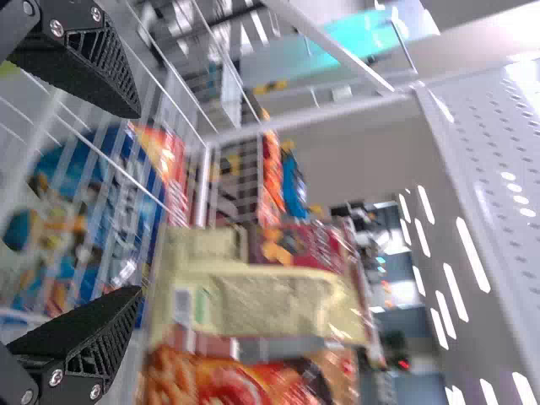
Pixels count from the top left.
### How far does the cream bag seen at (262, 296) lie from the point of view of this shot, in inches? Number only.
13.3

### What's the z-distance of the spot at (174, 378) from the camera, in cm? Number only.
29.5

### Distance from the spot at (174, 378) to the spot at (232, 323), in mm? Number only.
70

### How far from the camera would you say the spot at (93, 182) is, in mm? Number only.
421

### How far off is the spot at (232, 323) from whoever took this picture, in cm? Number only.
33.0

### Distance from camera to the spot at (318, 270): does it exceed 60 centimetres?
no

